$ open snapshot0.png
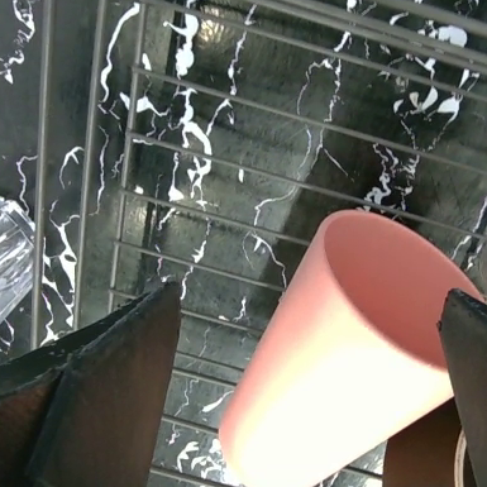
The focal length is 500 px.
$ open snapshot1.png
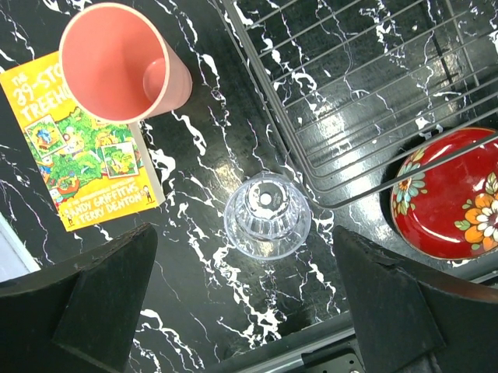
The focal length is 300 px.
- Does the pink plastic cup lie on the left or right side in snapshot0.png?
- Right
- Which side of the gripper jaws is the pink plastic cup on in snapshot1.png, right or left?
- Left
